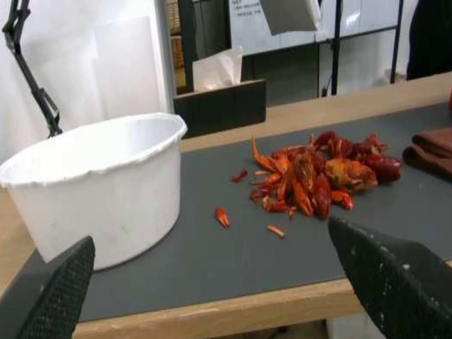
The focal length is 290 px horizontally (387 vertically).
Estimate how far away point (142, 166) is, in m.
0.305
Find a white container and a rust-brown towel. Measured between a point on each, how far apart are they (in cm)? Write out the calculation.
White container: at (102, 181), depth ~ 28.9 cm
Rust-brown towel: at (436, 151), depth ~ 39.0 cm
Gap in the image plane ~ 43.0 cm
Depth gap = 39.0 - 28.9 = 10.1 cm
Distance = sqrt(gap in the image plane**2 + depth gap**2) = sqrt(43.0**2 + 10.1**2) = 44.2 cm
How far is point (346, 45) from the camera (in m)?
2.673
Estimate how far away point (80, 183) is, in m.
0.284
